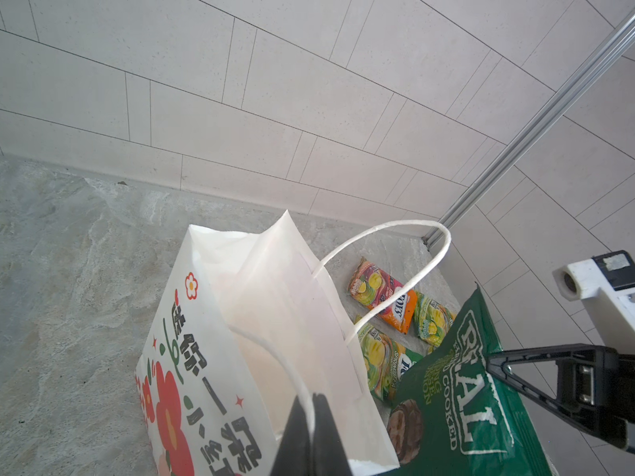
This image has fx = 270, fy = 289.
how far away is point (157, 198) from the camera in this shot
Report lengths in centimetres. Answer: 55.7
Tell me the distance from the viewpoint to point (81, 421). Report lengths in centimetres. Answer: 28.8
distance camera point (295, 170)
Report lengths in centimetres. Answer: 67.8
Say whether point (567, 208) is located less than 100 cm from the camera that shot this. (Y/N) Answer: Y
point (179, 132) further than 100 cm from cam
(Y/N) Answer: N
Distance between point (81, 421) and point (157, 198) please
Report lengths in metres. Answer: 0.392
